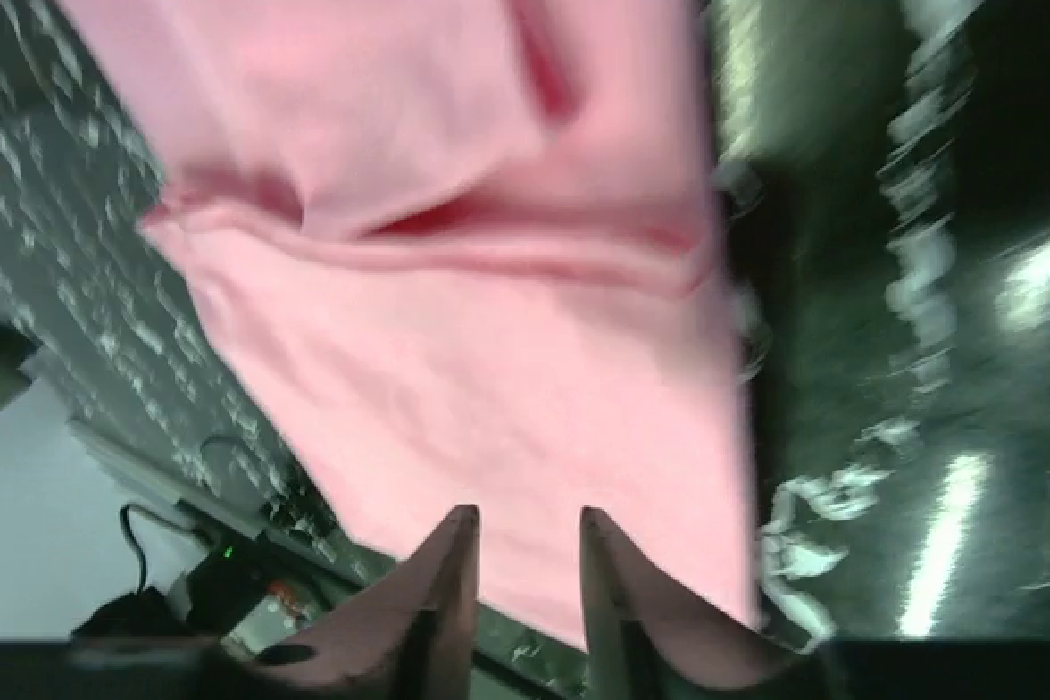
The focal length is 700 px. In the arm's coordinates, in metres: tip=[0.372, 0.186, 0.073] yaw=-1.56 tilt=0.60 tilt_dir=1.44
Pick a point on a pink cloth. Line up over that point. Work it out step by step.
Pink cloth: pixel (434, 215)
Going straight down, the gripper lands at: (646, 376)
Offset right in the image ≈ -0.056 m
Offset up in the image ≈ 0.034 m
Image right, in the arm's axes = (cos(yaw), sin(yaw)) = (cos(-1.56), sin(-1.56)) = (0.011, -1.000)
Image up, in the arm's axes = (-sin(yaw), cos(yaw)) = (1.000, 0.011)
Move = offset right × image right + offset up × image up = -0.056 × (0.011, -1.000) + 0.034 × (1.000, 0.011) = (0.033, 0.056) m
Goal = tip + move = (0.372, 0.186) + (0.033, 0.056) = (0.405, 0.242) m
Length of the move = √(0.033² + 0.056²) = 0.065 m
Lined up to begin with (within 0.02 m)? 0.065 ≥ 0.02, so no
